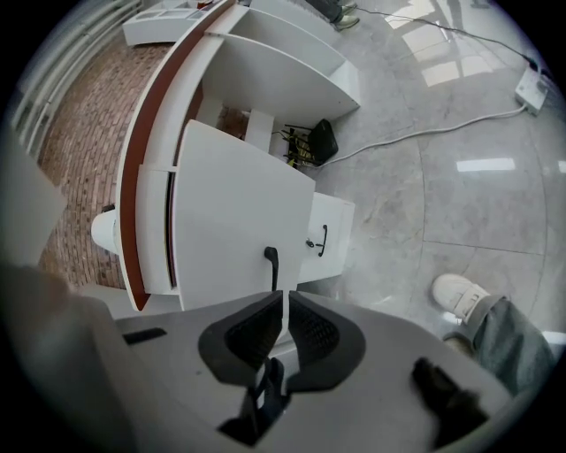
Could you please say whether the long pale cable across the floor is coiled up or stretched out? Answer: Stretched out
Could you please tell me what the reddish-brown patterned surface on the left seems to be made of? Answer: Brick
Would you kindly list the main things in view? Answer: There is white furniture with black handles, a tiled floor, cables, a brick surface, people's shoes and a black gripper.
Who is nearer to the camera, pixel (248,108) or the handle at pixel (323,241)? Answer: The handle at pixel (323,241)
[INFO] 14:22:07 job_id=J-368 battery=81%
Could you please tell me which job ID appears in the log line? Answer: The job ID in the log line is J-368.
